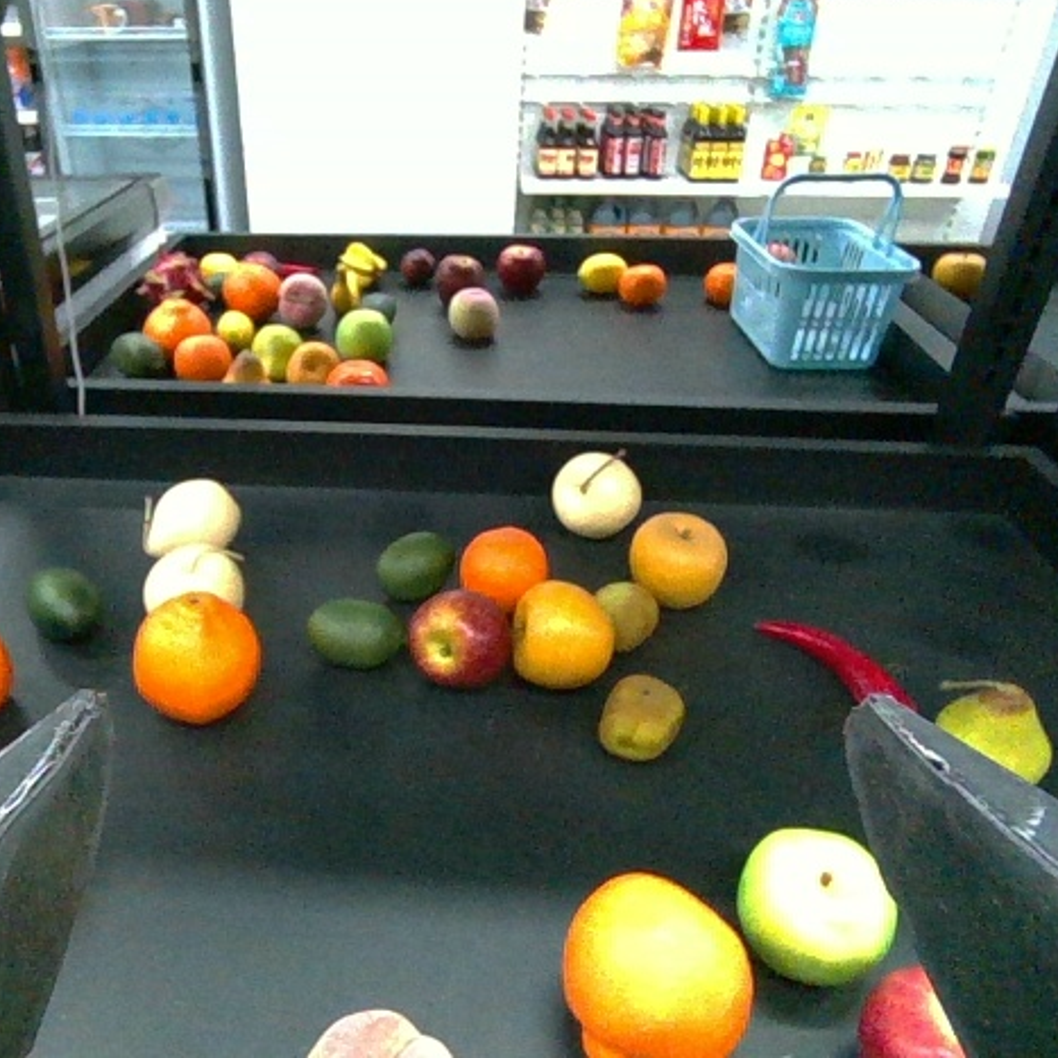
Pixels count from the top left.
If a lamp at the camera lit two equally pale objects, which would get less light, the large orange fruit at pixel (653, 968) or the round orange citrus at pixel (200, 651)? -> the round orange citrus
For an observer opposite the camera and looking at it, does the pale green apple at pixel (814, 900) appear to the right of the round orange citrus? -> no
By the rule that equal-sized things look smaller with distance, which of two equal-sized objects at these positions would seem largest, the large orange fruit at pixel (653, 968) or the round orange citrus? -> the large orange fruit
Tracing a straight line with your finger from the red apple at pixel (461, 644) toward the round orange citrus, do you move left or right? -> left
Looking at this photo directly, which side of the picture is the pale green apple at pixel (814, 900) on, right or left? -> right
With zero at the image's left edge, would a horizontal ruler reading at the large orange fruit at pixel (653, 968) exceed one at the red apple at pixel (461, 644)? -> yes
